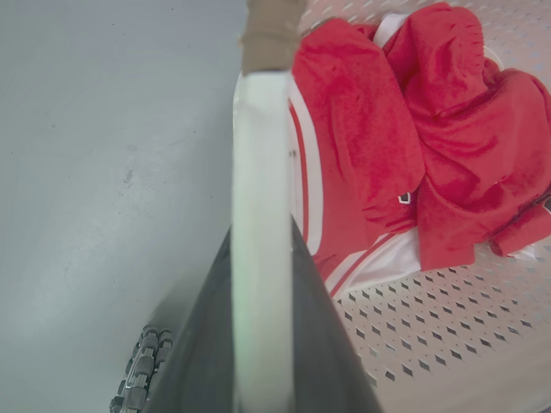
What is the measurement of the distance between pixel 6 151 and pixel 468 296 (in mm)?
364

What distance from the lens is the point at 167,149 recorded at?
8.26 inches

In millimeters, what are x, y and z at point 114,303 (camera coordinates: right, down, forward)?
(-130, 78, 225)

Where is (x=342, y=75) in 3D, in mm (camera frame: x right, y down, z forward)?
(45, -89, 187)

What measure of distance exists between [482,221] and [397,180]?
0.07m

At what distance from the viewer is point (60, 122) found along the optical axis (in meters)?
0.19

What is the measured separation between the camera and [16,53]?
0.17 meters

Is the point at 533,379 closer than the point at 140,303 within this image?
Yes

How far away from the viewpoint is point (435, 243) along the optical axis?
0.23 meters

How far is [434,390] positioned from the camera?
16.7 cm

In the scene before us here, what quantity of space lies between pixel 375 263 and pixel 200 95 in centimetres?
19.7

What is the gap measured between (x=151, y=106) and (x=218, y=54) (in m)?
0.06

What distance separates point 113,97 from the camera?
0.19 metres

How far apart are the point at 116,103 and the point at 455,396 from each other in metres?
0.29

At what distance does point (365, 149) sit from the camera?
0.19 metres

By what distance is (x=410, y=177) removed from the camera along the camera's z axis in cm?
19.8

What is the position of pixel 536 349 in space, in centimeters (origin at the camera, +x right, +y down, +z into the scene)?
(17.3, 9.5, 18.2)

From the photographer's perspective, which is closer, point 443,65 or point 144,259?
point 443,65

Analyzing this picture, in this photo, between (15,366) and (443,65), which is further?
(15,366)

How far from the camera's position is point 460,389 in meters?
0.17

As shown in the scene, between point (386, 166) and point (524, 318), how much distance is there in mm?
154
